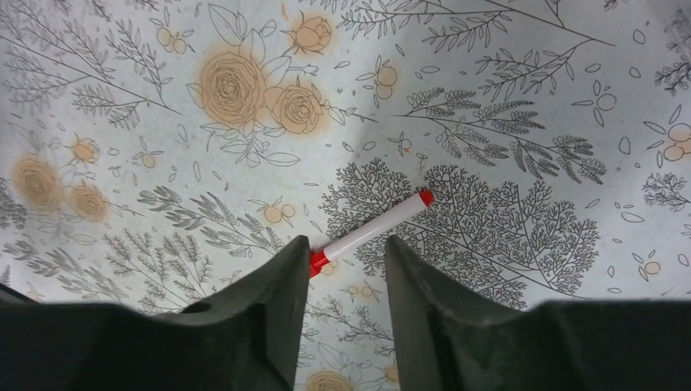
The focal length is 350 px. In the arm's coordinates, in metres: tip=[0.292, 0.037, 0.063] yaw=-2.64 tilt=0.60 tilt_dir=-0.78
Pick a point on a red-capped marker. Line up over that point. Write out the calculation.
Red-capped marker: pixel (415, 204)
Where the gripper would land: (368, 200)
Error right in the picture ≈ 0.027 m
Error up in the picture ≈ 0.002 m
Picture right, in the arm's axes = (cos(yaw), sin(yaw)) = (cos(-2.64), sin(-2.64)) = (-0.877, -0.481)
Picture up, in the arm's axes = (-sin(yaw), cos(yaw)) = (0.481, -0.877)
Move = error right * picture right + error up * picture up = 0.027 * (-0.877, -0.481) + 0.002 * (0.481, -0.877) = (-0.023, -0.015) m
Target = tip + move = (0.292, 0.037) + (-0.023, -0.015) = (0.269, 0.022) m
Distance to move = sqrt((-0.023)^2 + (-0.015)^2) = 0.027 m
Lined up already (within 0.02 m)? 0.027 >= 0.02, so no
